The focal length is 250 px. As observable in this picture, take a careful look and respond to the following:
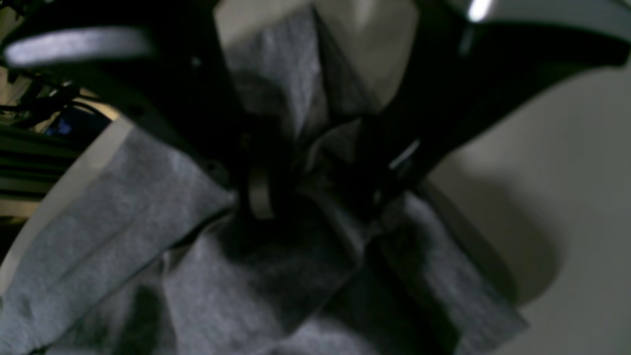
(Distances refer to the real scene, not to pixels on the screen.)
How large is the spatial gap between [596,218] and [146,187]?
19.6 centimetres

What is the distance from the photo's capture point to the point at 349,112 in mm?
115

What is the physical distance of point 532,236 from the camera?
0.089 meters

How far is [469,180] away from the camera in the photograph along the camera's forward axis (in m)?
0.098

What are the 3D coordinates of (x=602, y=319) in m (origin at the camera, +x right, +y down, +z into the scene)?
(0.089, 0.044, 0.076)

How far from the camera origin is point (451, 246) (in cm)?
9.1

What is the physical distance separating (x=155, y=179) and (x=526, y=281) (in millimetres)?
173

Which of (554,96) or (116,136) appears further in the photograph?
(116,136)

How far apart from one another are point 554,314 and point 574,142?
5.7 centimetres

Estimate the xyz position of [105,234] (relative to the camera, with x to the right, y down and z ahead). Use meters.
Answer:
(-0.118, 0.033, 0.149)

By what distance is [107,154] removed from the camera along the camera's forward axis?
168 mm

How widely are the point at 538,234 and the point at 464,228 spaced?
0.021m

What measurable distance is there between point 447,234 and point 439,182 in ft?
0.065

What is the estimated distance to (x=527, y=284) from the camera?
0.086 meters

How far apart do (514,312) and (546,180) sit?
4.5 cm

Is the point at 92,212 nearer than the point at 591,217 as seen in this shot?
No

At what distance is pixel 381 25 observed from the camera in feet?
0.402

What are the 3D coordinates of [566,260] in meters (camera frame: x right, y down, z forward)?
(0.080, 0.027, 0.084)

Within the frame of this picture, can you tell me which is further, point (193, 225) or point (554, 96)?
point (193, 225)

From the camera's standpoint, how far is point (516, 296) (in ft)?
0.279

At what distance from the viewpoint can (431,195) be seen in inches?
3.87
